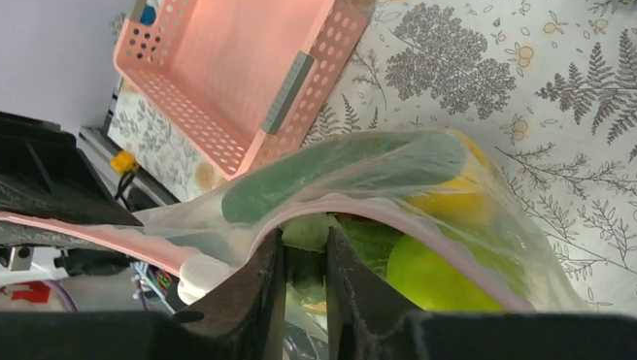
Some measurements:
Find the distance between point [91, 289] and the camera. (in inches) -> 28.6
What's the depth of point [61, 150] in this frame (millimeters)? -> 206
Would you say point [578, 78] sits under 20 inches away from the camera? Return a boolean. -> True
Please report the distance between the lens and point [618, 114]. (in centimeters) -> 31.1
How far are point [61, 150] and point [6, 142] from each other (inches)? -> 0.9
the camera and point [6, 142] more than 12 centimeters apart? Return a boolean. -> True
